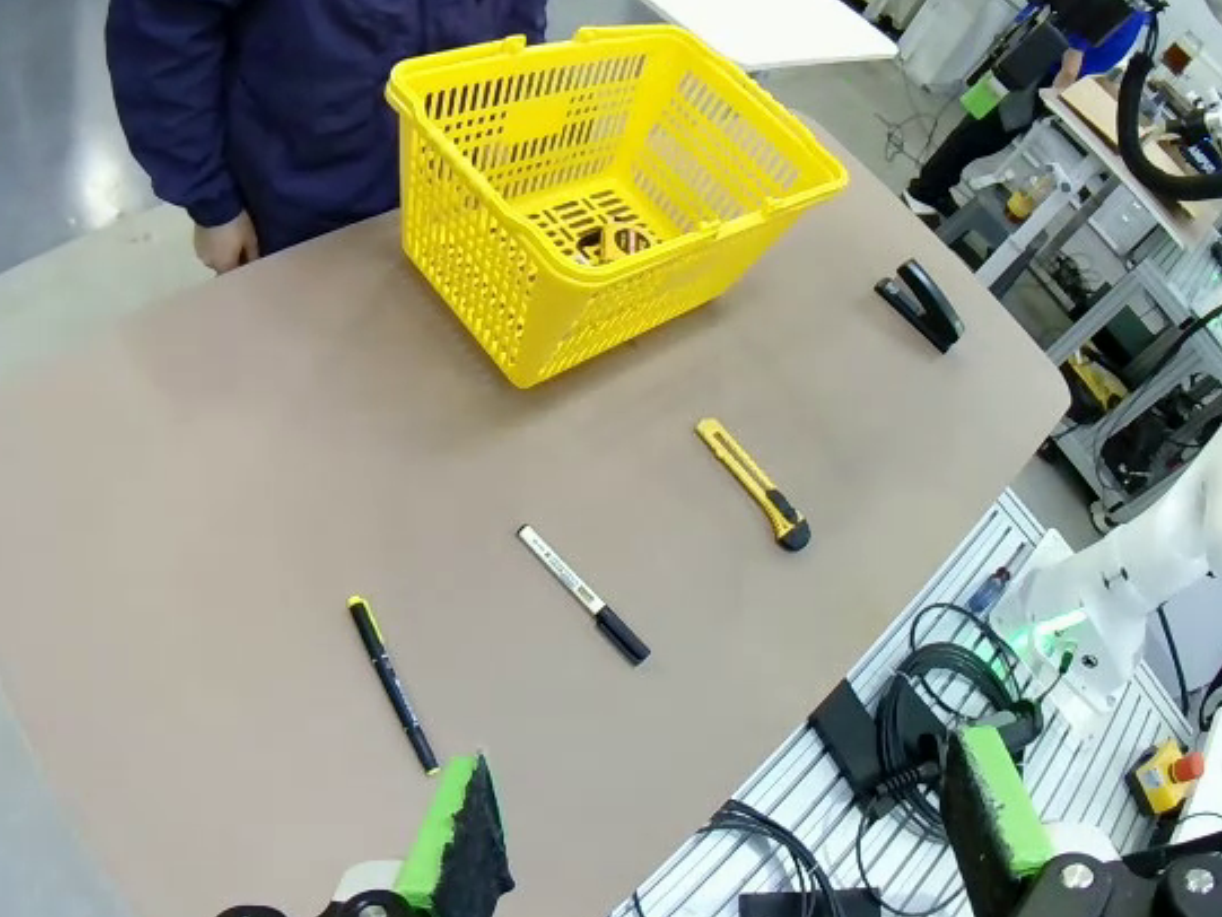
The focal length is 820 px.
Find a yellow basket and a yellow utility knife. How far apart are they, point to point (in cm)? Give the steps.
Yellow basket: pixel (543, 150), depth ~ 74.1 cm
Yellow utility knife: pixel (793, 534), depth ~ 71.2 cm
Offset across the image ~ 43.8 cm
Depth offset = 74.1 - 71.2 = 2.9 cm
Total distance = sqrt(offset across the image**2 + depth offset**2) = sqrt(43.8**2 + 2.9**2) = 43.9 cm
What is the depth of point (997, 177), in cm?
256.7
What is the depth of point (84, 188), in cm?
158.7
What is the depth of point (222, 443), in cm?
55.5
